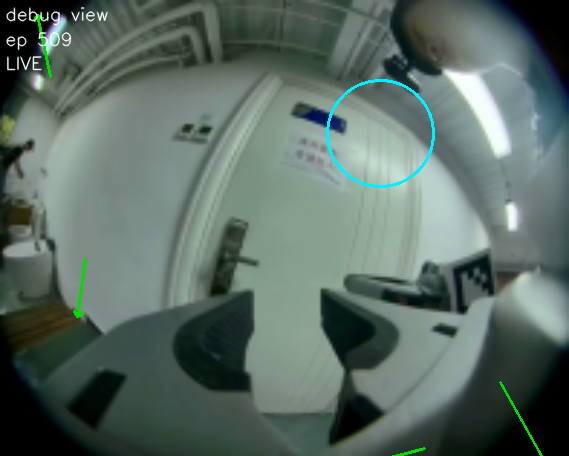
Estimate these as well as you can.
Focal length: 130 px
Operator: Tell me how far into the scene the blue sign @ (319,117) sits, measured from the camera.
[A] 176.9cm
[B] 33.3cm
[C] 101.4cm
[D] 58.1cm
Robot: [D]
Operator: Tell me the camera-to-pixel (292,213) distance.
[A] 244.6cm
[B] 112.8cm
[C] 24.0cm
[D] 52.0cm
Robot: [D]
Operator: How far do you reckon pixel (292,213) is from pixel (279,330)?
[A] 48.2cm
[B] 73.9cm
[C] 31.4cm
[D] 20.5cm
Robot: [A]
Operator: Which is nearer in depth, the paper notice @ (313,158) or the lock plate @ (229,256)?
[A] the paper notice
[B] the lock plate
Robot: [B]
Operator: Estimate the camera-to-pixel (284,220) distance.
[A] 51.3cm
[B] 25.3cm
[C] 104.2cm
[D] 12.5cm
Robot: [A]
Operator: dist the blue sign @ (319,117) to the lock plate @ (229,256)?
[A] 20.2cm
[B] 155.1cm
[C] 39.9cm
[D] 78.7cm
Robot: [D]
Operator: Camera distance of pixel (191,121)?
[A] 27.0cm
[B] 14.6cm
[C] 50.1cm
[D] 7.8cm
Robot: [C]
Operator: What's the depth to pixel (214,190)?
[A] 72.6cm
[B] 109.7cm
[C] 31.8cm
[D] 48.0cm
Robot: [D]
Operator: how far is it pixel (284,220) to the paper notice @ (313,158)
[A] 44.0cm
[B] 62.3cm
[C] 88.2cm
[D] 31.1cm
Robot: [D]
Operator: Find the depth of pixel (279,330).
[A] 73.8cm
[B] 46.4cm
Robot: [B]
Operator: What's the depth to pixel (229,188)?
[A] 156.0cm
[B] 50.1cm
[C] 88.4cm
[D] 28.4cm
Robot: [B]
